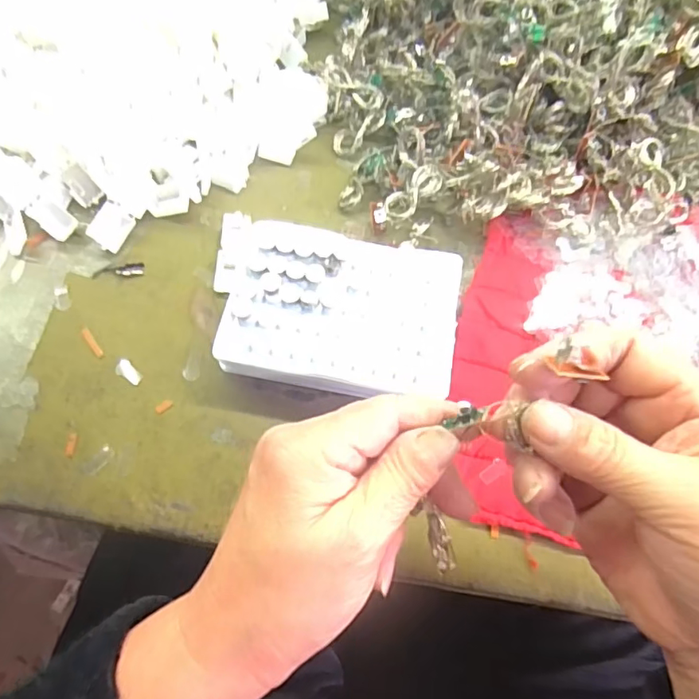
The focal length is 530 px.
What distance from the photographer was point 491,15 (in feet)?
1.242

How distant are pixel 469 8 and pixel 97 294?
12.88 inches

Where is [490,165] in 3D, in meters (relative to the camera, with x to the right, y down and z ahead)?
(0.091, -0.118, 0.339)

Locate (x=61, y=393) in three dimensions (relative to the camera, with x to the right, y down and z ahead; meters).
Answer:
(-0.168, 0.026, 0.307)

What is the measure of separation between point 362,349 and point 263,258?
0.081 metres

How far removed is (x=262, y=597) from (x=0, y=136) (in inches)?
13.94

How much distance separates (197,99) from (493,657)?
0.465 m

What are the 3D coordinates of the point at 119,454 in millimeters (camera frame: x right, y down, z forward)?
(-128, 59, 293)

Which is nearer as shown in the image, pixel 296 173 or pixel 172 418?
pixel 172 418

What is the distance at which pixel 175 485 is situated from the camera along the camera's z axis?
11.48 inches

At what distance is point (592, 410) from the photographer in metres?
0.202

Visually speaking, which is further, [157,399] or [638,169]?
[638,169]

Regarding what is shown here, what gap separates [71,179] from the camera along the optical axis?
14.03 inches

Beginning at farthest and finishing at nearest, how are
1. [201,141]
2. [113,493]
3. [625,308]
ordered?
1. [201,141]
2. [625,308]
3. [113,493]

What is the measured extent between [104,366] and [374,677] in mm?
300

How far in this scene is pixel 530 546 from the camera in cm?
28.5

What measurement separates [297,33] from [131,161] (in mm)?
188

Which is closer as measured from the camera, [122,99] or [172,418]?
[172,418]

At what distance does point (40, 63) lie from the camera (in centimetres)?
36.3

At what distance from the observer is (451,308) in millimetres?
311

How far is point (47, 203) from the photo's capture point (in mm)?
344

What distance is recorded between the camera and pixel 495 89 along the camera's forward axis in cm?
39.4

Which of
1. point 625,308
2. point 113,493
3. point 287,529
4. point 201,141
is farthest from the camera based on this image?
point 201,141
